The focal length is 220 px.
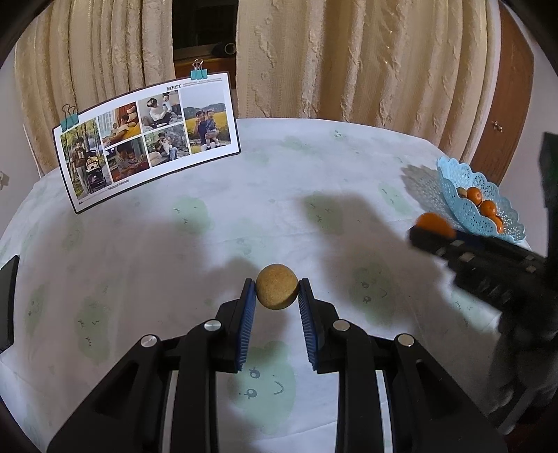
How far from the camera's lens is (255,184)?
27.5 centimetres

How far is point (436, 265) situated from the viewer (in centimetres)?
19.3

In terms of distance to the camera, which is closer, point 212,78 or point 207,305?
point 207,305

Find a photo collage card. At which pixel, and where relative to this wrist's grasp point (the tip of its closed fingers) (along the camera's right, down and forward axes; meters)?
(146, 139), offset (-0.188, -0.167, 0.118)

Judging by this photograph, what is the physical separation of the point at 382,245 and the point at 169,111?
0.333m

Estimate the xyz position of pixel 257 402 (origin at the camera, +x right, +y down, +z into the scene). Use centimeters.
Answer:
(-1.3, 11.5, 10.8)

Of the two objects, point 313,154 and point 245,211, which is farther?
point 313,154

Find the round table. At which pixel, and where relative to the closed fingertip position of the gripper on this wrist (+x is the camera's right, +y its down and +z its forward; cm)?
[314,167], offset (5.7, -13.1, 18.3)

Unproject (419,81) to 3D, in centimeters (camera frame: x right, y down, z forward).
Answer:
(55.9, -58.6, 54.6)

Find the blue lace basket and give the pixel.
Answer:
(450, 174)

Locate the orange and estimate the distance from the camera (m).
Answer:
(434, 223), 0.139 m

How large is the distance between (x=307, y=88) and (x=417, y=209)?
44.9 centimetres

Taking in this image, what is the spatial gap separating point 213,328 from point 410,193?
0.331m

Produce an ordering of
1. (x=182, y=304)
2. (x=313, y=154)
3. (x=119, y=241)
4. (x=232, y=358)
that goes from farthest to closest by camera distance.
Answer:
1. (x=313, y=154)
2. (x=119, y=241)
3. (x=182, y=304)
4. (x=232, y=358)

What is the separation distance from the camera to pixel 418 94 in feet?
1.919

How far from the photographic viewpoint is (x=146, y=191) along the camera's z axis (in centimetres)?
26.0

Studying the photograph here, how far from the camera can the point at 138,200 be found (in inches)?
9.68

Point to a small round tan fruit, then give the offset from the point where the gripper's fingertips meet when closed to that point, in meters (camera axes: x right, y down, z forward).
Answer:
(277, 286), offset (0.000, -0.005, -0.020)

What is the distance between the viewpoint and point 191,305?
0.513ft

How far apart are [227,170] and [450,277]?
1.070ft

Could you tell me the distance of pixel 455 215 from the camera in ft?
0.816

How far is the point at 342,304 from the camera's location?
0.165 meters
